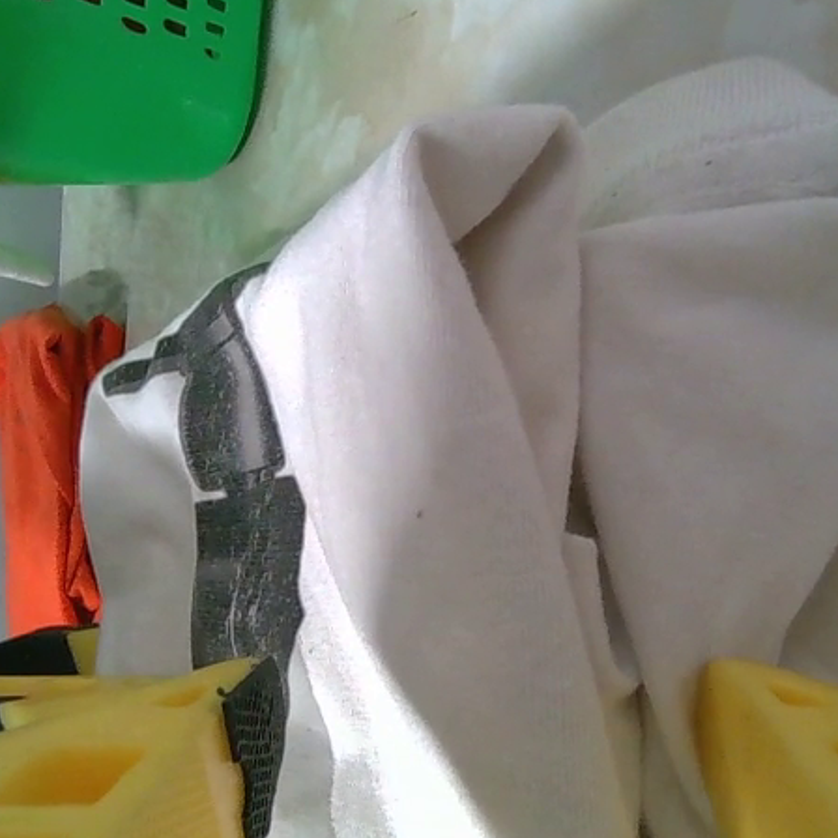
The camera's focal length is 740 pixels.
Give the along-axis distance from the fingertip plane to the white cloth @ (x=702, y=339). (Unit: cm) The white cloth @ (x=702, y=339) is 1.9 cm ahead.
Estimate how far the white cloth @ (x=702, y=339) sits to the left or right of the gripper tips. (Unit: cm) For the white cloth @ (x=702, y=339): 2.7 cm right.
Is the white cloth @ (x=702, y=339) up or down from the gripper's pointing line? You'd move up.
